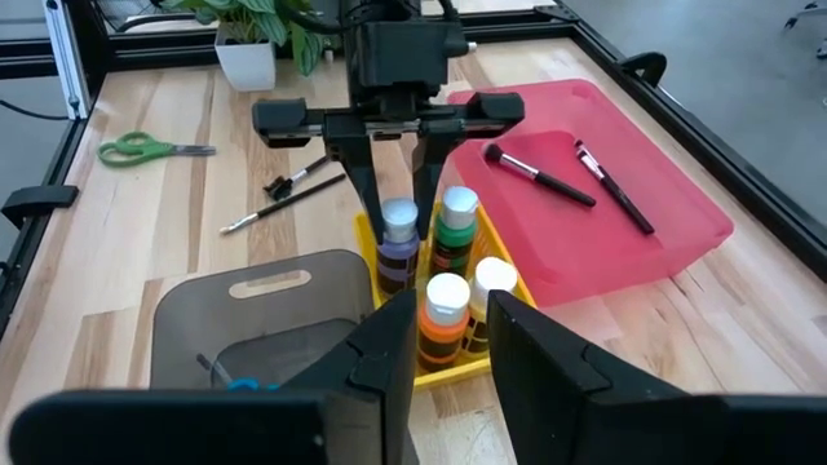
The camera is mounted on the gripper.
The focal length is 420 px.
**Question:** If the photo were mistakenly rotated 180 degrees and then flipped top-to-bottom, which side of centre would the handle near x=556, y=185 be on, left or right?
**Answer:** left

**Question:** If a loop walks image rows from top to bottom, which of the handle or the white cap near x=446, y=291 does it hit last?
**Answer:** the white cap

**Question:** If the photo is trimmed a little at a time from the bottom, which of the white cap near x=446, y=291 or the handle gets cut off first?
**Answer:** the white cap

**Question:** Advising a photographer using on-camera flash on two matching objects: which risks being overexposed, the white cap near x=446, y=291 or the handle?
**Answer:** the white cap

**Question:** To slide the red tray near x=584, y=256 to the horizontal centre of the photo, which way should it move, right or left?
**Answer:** left

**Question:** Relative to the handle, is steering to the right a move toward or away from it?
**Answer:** toward

